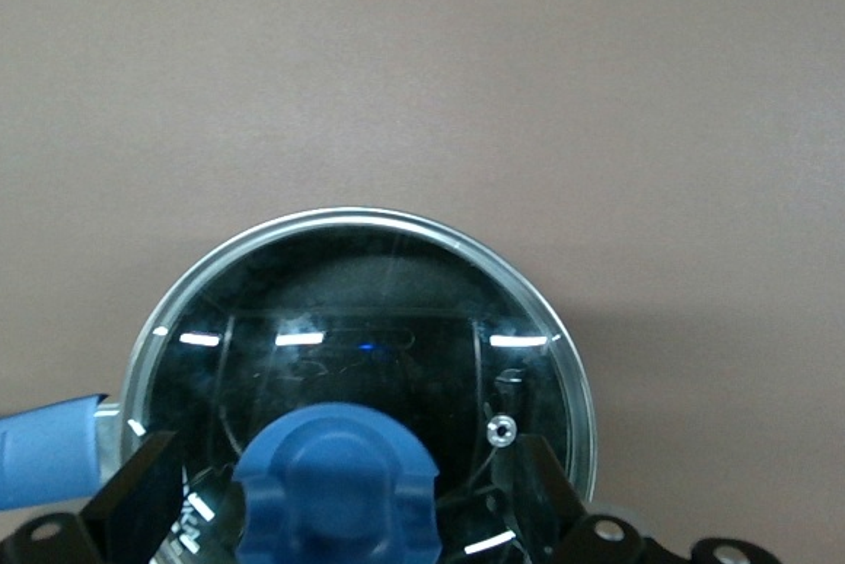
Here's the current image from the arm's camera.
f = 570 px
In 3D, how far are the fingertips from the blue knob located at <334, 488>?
1.2 cm

